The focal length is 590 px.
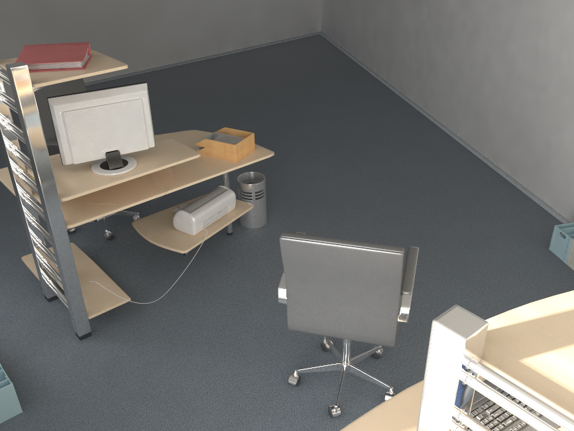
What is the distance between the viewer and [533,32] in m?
4.51

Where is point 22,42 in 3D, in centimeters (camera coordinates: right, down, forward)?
(-307, -200, 686)

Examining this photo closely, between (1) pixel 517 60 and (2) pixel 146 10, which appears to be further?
(2) pixel 146 10

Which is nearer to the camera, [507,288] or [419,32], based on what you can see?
[507,288]

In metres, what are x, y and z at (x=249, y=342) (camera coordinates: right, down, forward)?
(-0.21, 0.72, 3.31)

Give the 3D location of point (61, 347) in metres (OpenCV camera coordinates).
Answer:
(-1.27, 0.74, 3.30)

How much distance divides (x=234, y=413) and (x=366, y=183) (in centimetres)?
266

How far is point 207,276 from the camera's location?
12.7 feet

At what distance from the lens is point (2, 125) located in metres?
3.09

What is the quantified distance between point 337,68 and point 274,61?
0.96m

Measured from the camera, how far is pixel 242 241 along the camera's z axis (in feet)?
13.9

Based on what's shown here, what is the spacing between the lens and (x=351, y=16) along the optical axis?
832 cm

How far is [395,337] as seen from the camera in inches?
99.5

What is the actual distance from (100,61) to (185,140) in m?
1.09

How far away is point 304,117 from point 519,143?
237cm

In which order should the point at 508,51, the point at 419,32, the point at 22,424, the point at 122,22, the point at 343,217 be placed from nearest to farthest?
the point at 22,424
the point at 343,217
the point at 508,51
the point at 419,32
the point at 122,22

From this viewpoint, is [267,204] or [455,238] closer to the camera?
[455,238]

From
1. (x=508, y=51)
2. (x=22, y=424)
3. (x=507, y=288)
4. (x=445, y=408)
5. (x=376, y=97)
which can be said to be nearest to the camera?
(x=445, y=408)

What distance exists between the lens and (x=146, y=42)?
787 cm

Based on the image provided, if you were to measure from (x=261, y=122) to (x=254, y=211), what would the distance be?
2207 mm

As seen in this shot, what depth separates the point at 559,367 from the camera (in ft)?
3.56

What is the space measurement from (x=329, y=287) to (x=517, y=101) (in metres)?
3.15

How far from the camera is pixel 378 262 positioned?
2263 millimetres
